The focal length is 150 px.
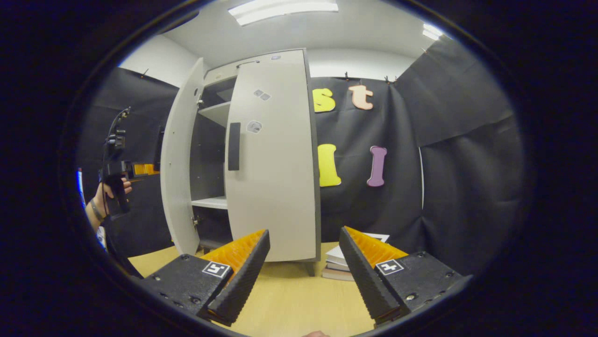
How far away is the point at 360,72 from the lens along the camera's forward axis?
37.70 inches

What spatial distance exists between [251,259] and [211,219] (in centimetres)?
68.2

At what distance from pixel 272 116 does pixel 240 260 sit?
44.2cm

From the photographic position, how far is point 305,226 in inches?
16.89

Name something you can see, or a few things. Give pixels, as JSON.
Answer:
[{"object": "table", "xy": [299, 299]}]

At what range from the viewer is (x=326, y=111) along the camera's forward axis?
943 mm

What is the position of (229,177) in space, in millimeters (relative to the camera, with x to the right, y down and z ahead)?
(-209, 18, 408)

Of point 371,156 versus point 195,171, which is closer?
point 195,171

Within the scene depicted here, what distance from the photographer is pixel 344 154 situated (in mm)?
905

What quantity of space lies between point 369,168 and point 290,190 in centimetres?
66.0

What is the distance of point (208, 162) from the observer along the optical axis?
0.609 m

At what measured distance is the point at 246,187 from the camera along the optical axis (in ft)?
1.363

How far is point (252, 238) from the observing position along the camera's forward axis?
126 mm

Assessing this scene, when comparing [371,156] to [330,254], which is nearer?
[330,254]

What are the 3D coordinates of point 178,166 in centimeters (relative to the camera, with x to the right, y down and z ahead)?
(-45.4, -2.5, 42.3)

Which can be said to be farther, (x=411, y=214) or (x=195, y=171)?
(x=411, y=214)

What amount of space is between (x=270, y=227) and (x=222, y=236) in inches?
14.83

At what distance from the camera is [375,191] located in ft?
2.888
